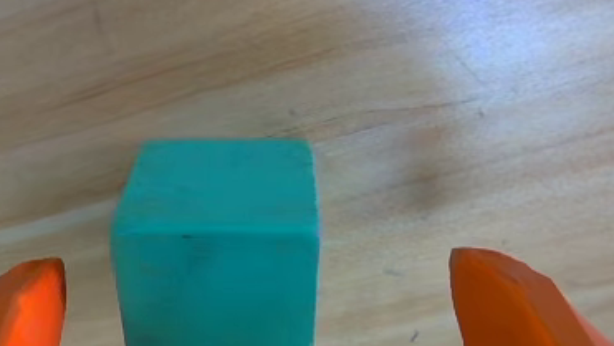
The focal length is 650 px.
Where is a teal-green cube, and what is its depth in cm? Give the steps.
Pixel: (214, 237)
Edge pixels: (113, 260), (318, 260)
Size in pixels = 318 - 113 = 205 px
Physical size ≈ 4.0 cm
Depth = focal length · physical size / size in pixels = 650 · 4.0 / 205 = 12.7 cm
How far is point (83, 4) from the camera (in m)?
0.14
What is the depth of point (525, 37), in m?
0.14
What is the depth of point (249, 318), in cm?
13.3
